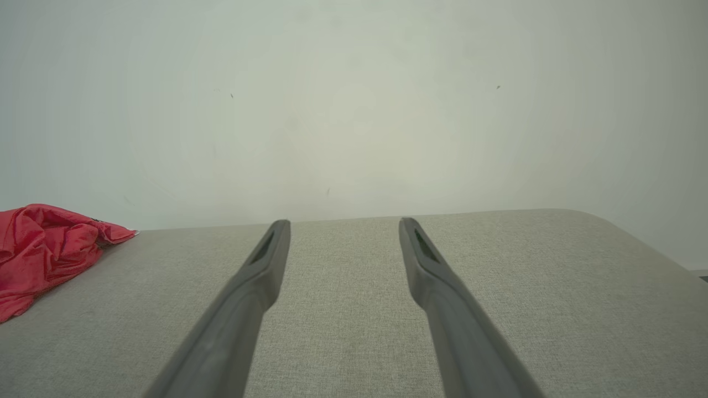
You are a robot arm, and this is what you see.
Is it the case that pixel x=452, y=23 is closer to the camera than pixel x=355, y=355? Yes or no?
No

In three-dimensional space, how far apart are pixel x=547, y=180 and pixel x=355, y=355, in millimetres?
600 mm

Does pixel x=91, y=74 appear closer to the camera than pixel x=332, y=236 in this picture? Yes or no?
No

Tell me how far it is between pixel x=332, y=236 and pixel x=91, y=74. Give it in millimetres.
739 mm

